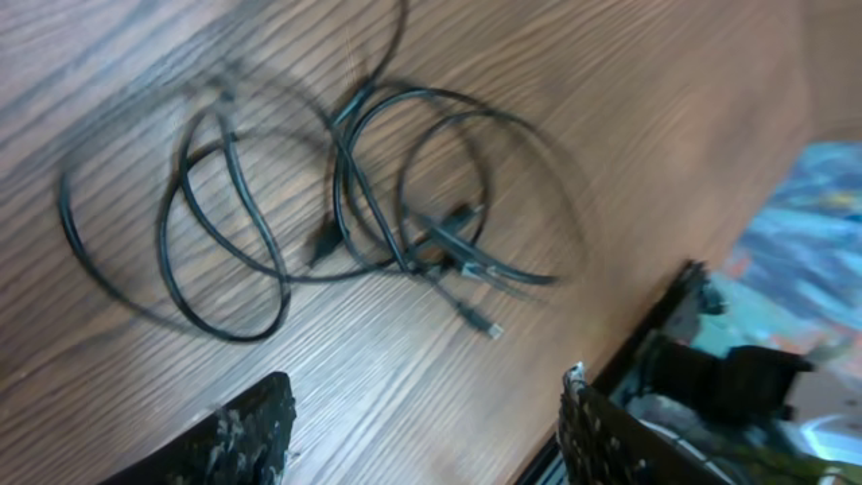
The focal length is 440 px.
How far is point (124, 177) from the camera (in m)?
0.231
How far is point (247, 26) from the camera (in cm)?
25.3
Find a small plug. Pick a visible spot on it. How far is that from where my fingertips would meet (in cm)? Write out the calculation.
Where the fingertips would meet: pixel (427, 398), depth ≈ 9.5 cm
Small plug: pixel (330, 237), depth ≈ 29.9 cm
Forward = object depth − fingertip depth = 29.9 − 9.5 = 20.4 cm
Right of the fingertips ≈ -6.8 cm
Down from the fingertips ≈ -3.7 cm
Distance = √(forward² + right² + down²) = √(20.4² + (-6.8)² + (-3.7)²) = 21.8 cm
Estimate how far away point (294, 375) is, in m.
0.298
